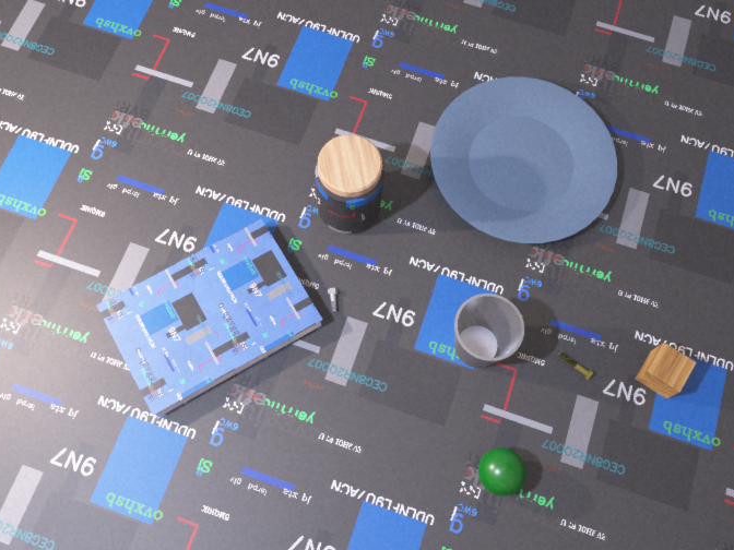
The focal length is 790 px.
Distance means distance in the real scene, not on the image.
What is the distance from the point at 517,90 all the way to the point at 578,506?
488 millimetres

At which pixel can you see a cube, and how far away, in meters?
[665, 370], 0.821 meters

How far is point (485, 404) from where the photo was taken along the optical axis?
84.1cm

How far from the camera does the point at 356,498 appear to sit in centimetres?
80.4

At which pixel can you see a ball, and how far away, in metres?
(501,471), 0.772 metres

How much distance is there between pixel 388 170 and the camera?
93.2cm

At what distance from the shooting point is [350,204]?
0.822 m

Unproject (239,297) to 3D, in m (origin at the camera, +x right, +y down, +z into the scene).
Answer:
(-0.137, 0.024, 0.846)

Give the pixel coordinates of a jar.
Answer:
[348,183]

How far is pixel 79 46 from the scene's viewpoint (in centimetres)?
97.6

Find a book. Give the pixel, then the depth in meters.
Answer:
[209, 318], 0.837 meters

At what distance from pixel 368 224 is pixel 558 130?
0.265m

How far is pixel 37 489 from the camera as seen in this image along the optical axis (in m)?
0.796

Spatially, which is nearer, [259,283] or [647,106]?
[259,283]

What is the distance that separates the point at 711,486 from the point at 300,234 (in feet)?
1.690

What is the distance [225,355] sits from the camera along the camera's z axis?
82.4 centimetres

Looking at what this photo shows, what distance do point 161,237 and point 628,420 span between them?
0.553 metres

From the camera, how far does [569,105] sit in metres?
0.953

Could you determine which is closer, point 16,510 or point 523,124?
point 16,510

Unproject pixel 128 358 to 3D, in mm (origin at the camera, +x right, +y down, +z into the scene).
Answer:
(-250, 87, 819)
